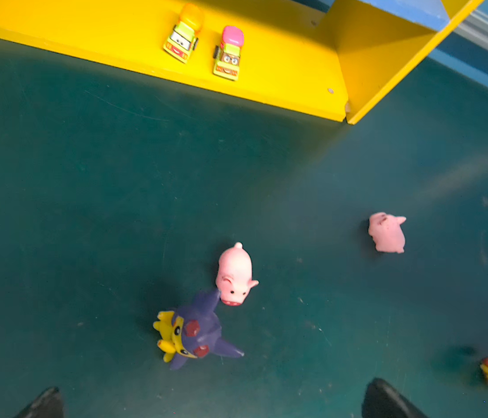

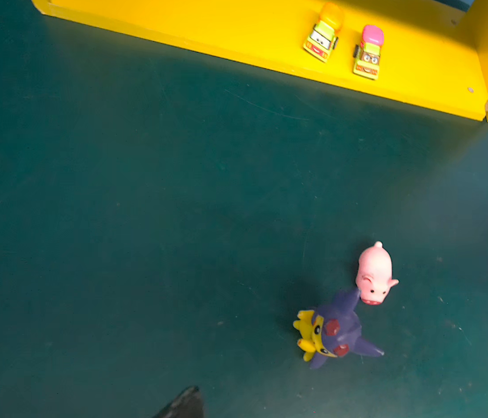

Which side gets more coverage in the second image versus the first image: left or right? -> Left
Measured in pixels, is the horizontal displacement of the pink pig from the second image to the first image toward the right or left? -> Left
